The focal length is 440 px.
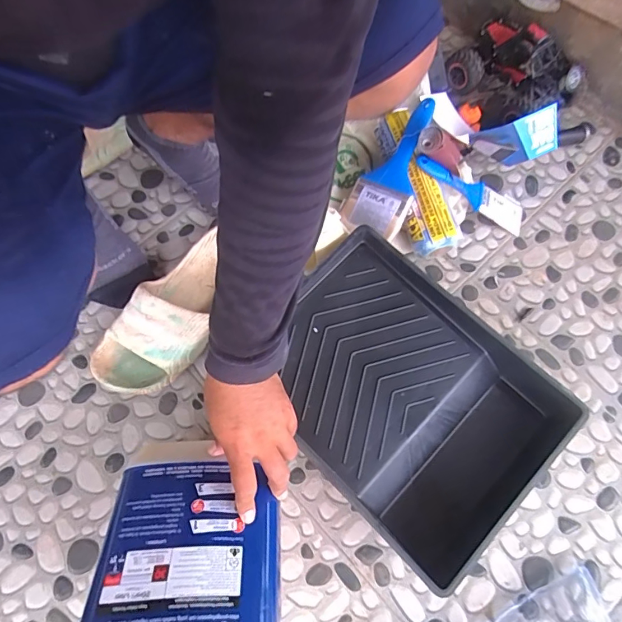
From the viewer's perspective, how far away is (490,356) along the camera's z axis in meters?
0.594

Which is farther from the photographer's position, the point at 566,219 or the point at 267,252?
the point at 566,219

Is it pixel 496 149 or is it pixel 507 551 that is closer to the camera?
pixel 507 551

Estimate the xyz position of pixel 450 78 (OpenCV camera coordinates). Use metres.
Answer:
(0.237, -0.394, 0.744)

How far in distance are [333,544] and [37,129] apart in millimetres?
543

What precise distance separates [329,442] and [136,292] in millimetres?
321

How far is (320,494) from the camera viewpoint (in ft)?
1.879

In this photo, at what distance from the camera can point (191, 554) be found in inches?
16.19

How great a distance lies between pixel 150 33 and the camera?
0.395m

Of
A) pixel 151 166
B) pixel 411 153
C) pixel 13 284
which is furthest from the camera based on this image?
pixel 151 166

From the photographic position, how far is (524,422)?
0.589 m

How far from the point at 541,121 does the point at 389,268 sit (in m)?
0.317

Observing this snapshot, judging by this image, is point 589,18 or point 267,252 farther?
point 589,18

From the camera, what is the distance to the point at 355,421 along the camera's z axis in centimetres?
57.1

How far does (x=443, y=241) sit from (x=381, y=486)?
1.109ft

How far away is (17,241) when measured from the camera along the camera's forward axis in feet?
0.901

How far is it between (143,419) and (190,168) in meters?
0.366

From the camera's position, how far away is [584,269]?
66.2 cm

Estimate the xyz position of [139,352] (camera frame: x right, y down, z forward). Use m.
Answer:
(-0.228, 0.055, 0.585)

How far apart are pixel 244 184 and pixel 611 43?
653 mm

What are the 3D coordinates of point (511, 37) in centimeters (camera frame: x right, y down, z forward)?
(31.3, -42.6, 68.7)

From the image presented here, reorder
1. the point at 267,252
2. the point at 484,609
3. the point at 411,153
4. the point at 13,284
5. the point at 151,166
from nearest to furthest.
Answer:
1. the point at 13,284
2. the point at 267,252
3. the point at 484,609
4. the point at 411,153
5. the point at 151,166

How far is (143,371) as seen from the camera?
1.993ft
